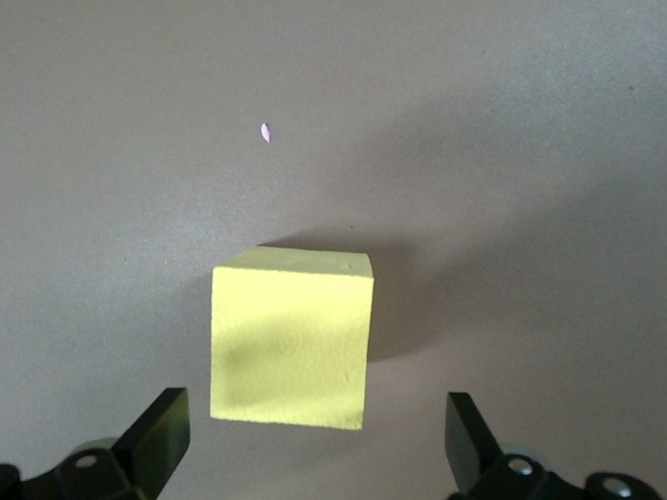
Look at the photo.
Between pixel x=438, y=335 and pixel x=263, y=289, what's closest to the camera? Pixel x=263, y=289, by the look of it.
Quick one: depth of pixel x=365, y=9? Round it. Looks like 0.21 meters.
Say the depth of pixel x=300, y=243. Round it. Depth: 0.22 meters.
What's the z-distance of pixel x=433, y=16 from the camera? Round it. Approximately 0.20 meters.
